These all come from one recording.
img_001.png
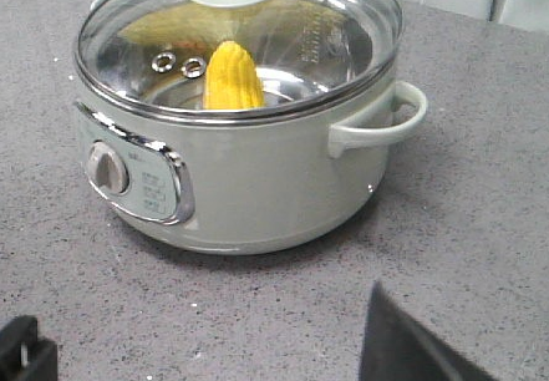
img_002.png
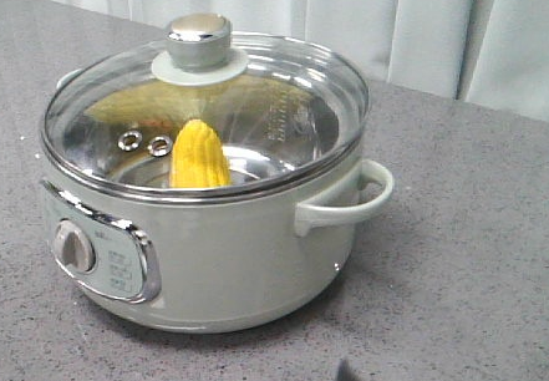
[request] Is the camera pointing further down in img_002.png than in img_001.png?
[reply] no
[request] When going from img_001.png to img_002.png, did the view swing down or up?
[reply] up
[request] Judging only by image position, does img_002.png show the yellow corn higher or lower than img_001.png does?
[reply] lower
